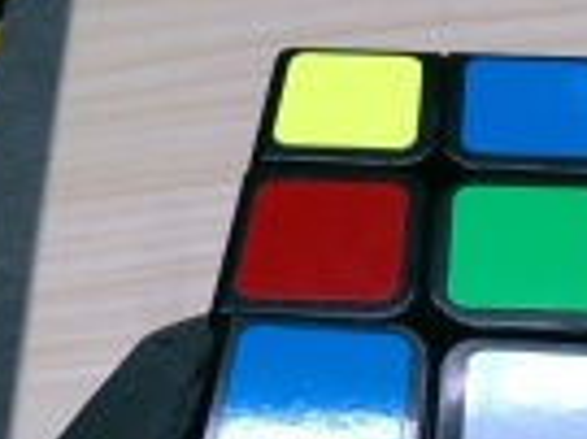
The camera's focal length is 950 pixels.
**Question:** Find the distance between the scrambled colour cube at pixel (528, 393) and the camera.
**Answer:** 7.1 cm.

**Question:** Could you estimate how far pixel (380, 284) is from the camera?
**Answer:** Maybe 8.0 cm.

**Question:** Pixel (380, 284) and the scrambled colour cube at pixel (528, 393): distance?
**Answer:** That's roughly 1.6 cm.

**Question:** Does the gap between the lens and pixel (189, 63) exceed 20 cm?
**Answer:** Yes

